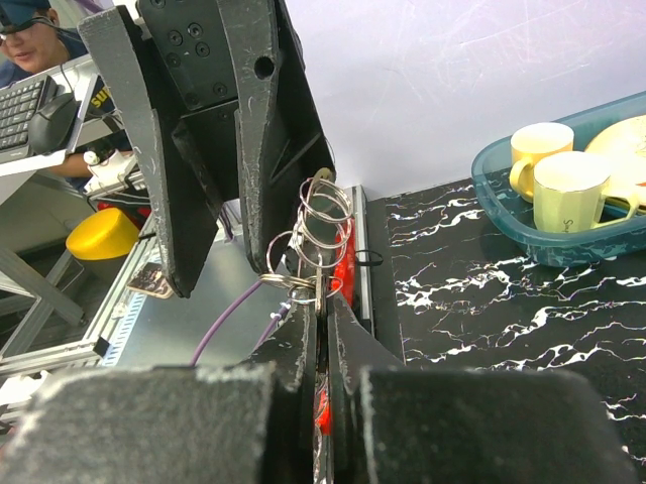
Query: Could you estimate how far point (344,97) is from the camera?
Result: About 27 in
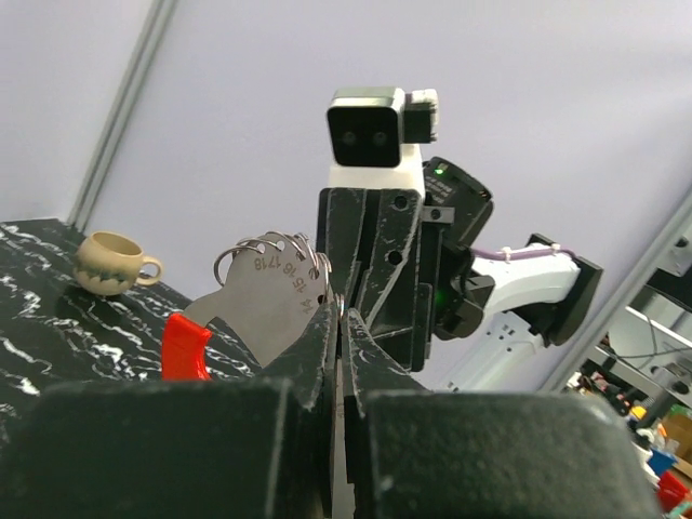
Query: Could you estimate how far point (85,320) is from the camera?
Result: About 25 in
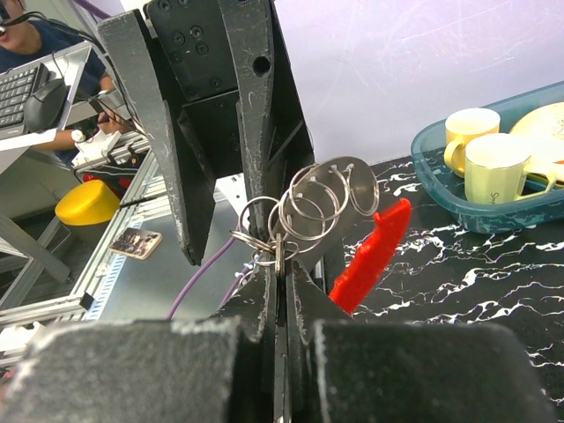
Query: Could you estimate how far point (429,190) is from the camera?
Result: About 21 in
